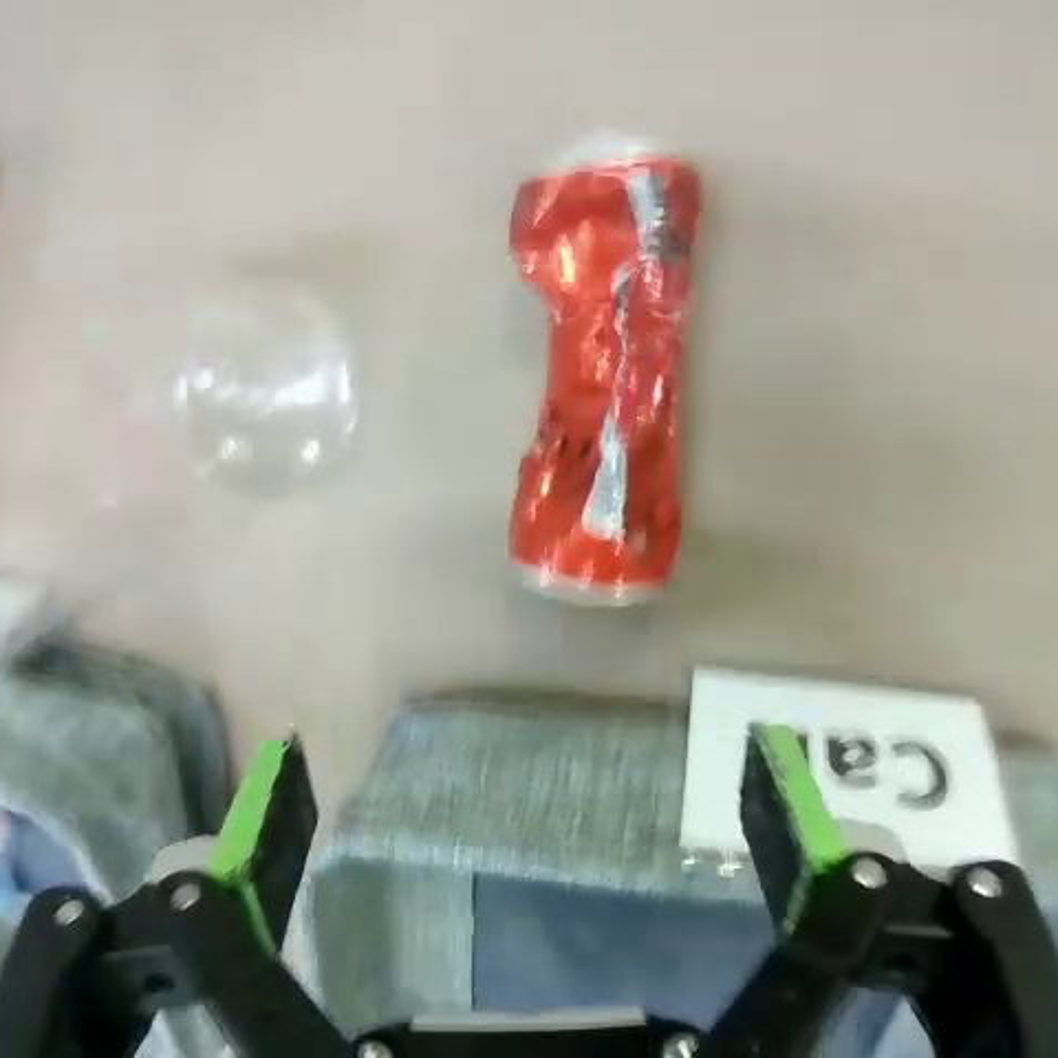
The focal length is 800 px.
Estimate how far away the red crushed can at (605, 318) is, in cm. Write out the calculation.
Physical span ≈ 12.2 cm
Edges: (605, 162), (605, 602)
Apparent span = 602 - 162 = 440 px
Depth = focal length × physical span / apparent span = 800 × 12.2 / 440 = 22.2 cm
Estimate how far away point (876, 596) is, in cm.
25.7
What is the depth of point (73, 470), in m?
0.311
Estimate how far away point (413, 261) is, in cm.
25.9
